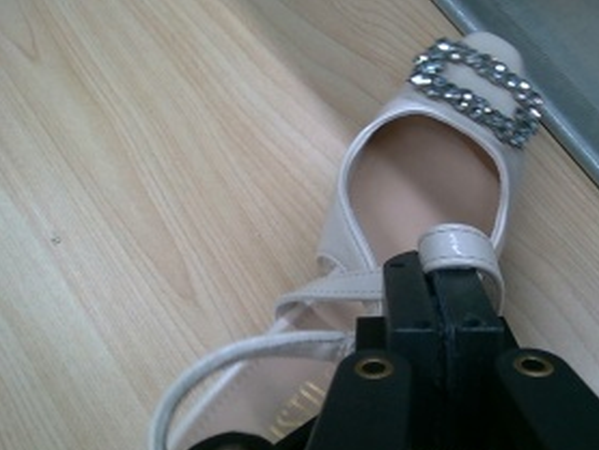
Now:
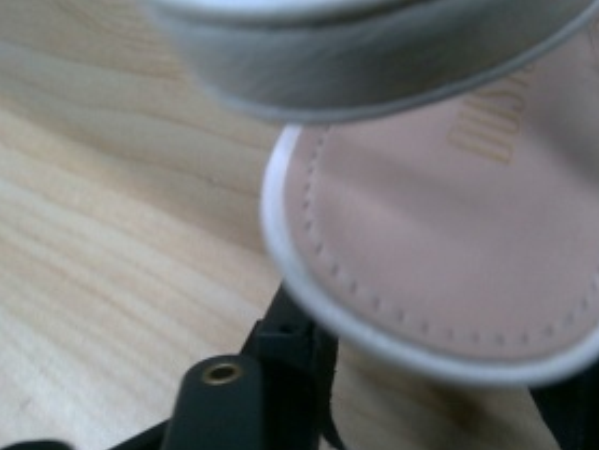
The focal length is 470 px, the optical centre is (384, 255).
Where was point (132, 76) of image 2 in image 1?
[348, 51]
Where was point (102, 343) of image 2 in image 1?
[303, 217]
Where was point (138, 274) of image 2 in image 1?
[330, 185]
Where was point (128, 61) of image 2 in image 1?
[347, 39]
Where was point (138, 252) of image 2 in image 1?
[333, 172]
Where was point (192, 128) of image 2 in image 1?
[379, 103]
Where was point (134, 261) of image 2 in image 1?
[329, 177]
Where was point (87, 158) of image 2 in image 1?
[311, 99]
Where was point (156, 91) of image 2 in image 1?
[361, 69]
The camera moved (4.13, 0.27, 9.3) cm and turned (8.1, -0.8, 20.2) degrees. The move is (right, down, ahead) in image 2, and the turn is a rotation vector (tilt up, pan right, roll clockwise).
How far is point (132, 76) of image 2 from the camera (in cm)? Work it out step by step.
Same point in image 1: (348, 51)
Lens distortion: small
Without the rotation = (348, 51) rotated by (-8.1, 0.8, -20.2) degrees = (302, 147)
Parallax in x = 302 - 132 = 170 px
Pixels from centre = 302 - 384 = -82 px
Depth = (focal length * move right - pixels from centre * move ahead) / parallax = (470 * 4.13 - (-82) * 9.3) / 170 = (1941.1 - (-762.6)) / 170 = 2703.7 / 170 = 15.9 cm
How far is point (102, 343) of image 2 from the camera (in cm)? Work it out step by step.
Same point in image 1: (303, 217)
Lens distortion: small
Without the rotation = (303, 217) rotated by (-8.1, 0.8, -20.2) degrees = (313, 311)
Parallax in x = 313 - 102 = 211 px
Pixels from centre = 313 - 384 = -71 px
Depth = (focal length * move right - pixels from centre * move ahead) / parallax = (470 * 4.13 - (-71) * 9.3) / 211 = (1941.1 - (-660.3)) / 211 = 2601.4 / 211 = 12.3 cm
